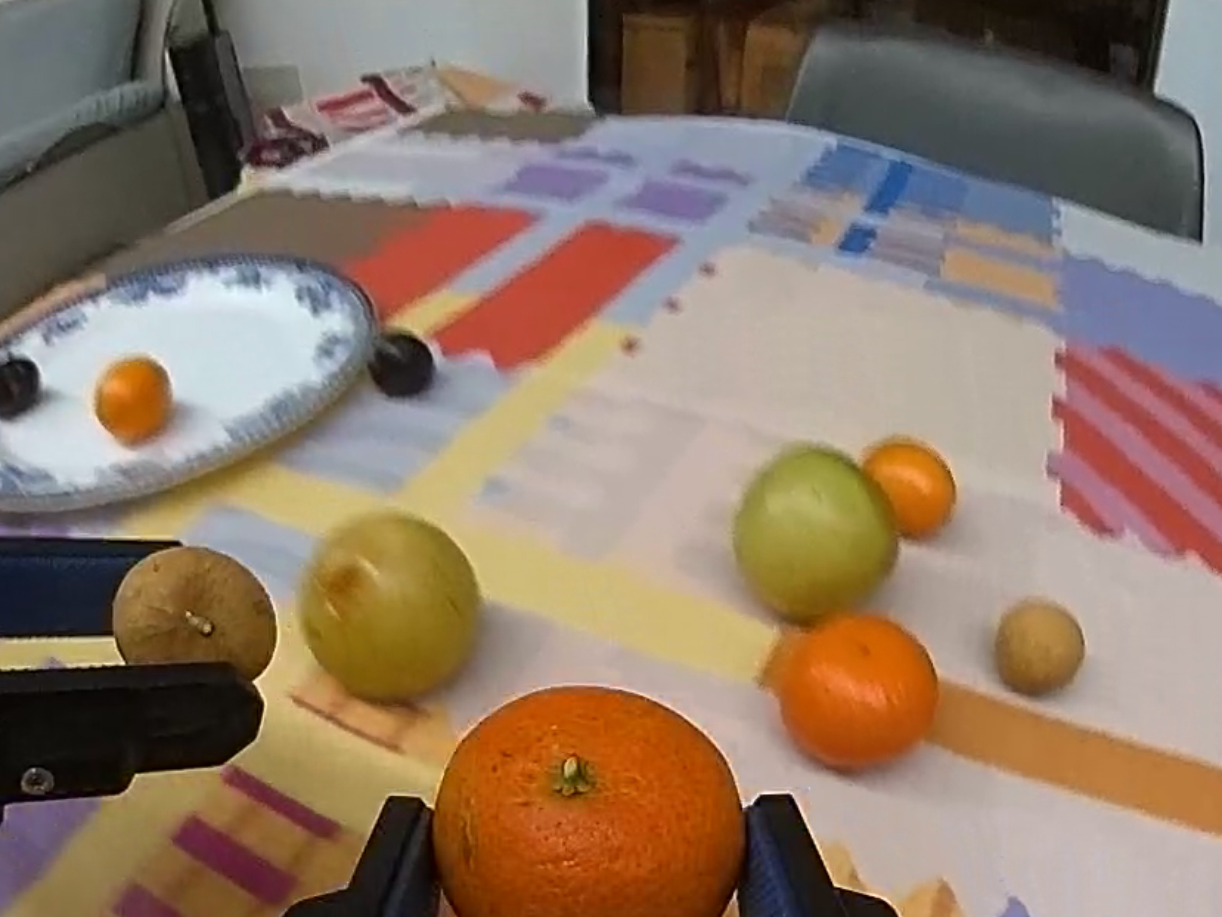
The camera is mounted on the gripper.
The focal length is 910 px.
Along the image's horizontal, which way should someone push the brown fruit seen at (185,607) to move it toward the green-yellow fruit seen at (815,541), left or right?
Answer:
right
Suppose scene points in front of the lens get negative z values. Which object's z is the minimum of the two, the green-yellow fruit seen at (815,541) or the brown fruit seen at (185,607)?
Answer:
the green-yellow fruit
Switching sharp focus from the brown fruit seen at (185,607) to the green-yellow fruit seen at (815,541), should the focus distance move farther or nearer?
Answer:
farther
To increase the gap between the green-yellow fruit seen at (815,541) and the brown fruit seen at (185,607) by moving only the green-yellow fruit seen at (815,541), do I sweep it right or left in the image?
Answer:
right
